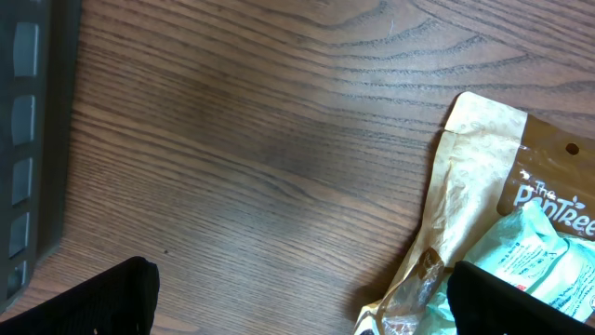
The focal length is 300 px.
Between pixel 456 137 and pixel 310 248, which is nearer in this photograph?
pixel 456 137

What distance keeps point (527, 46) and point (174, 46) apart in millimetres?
221

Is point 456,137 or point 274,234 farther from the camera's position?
point 274,234

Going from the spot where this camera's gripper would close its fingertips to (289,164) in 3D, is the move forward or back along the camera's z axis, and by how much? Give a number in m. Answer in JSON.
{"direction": "forward", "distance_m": 0.118}

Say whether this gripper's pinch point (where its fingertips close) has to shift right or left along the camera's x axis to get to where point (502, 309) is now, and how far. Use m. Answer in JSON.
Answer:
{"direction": "right", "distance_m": 0.049}

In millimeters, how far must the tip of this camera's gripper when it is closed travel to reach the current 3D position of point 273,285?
162

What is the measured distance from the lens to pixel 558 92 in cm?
19.0

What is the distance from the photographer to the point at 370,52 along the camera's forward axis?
189 millimetres

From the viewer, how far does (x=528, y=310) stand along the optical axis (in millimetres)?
64

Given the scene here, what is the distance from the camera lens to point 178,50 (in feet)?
0.636

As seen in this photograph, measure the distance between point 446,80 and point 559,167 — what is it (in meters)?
0.088

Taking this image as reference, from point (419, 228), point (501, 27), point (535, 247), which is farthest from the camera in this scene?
point (419, 228)

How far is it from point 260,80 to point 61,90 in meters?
0.128

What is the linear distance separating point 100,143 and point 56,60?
6.0cm

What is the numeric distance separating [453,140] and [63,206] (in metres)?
0.288

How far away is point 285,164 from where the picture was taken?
0.213 meters

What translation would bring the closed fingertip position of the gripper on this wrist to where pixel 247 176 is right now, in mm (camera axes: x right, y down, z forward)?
(-35, -28, 122)

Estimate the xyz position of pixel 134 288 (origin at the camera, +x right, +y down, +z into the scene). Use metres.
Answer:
(-0.047, 0.035, 0.086)

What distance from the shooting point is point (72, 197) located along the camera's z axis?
23.0cm

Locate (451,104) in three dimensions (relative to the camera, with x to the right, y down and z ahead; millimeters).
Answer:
(99, -41, 195)

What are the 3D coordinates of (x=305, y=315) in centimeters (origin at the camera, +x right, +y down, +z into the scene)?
(0.6, 12.3, 25.2)

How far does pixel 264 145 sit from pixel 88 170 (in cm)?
13.4

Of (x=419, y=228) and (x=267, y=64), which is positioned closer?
(x=267, y=64)

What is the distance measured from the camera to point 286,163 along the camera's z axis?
0.699 ft

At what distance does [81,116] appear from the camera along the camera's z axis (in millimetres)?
210

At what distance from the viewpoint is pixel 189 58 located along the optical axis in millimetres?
195

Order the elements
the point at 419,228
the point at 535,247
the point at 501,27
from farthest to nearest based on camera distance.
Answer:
the point at 419,228
the point at 501,27
the point at 535,247
